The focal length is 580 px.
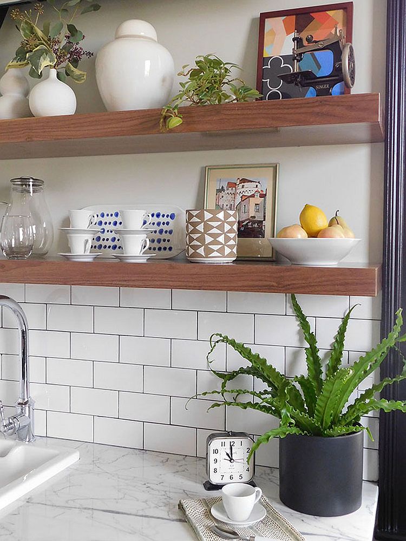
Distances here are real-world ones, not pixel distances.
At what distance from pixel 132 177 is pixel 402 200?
771 millimetres

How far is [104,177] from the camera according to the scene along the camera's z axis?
177 cm

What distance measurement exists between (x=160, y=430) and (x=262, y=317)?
46 centimetres

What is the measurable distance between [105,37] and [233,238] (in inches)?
31.2

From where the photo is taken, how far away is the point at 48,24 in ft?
5.31

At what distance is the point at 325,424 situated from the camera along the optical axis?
4.37 feet

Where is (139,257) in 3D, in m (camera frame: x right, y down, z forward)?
(-0.16, -0.03, 1.49)

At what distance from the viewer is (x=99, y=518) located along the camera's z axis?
4.31 feet

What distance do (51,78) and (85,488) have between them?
109 cm

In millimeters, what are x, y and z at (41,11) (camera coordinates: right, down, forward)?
(-454, -731, 1645)

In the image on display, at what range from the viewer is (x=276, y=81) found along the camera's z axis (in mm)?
1517

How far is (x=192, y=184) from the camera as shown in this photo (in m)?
1.67

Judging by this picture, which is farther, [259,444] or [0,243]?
[0,243]

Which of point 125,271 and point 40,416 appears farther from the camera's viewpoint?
point 40,416

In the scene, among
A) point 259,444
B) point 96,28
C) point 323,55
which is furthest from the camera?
point 96,28

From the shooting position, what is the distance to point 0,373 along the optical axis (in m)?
1.92

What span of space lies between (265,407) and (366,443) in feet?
1.06

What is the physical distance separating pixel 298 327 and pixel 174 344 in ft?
1.20

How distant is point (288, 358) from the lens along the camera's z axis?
1.59 m

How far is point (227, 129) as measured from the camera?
4.40 feet

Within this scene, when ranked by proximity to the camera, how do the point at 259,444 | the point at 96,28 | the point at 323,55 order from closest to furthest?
the point at 259,444, the point at 323,55, the point at 96,28

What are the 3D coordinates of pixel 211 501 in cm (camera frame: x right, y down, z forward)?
(2, 54, 137)
